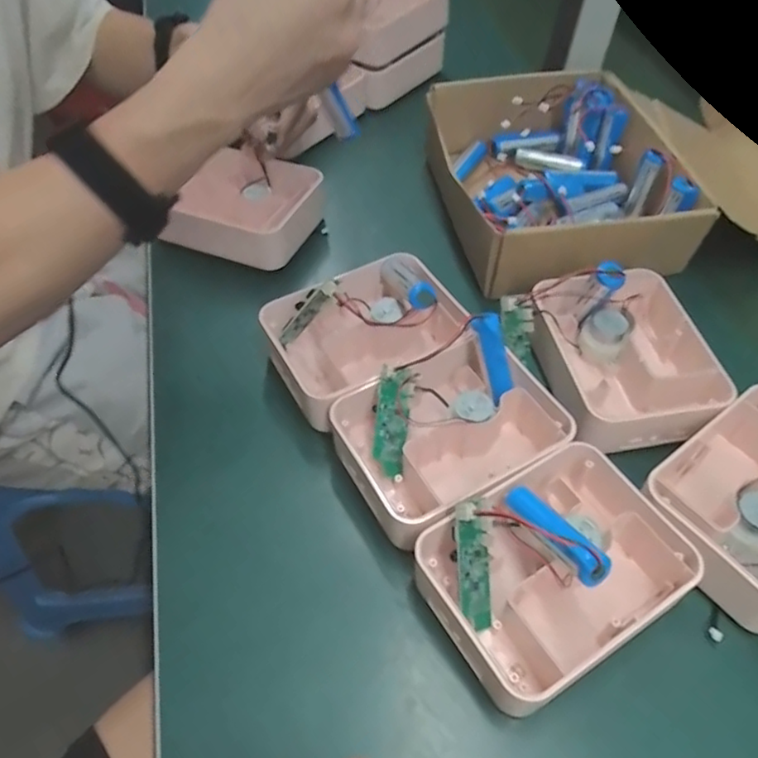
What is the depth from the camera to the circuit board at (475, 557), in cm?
34.4
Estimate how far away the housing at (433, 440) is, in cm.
40.8
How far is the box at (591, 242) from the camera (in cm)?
55.5
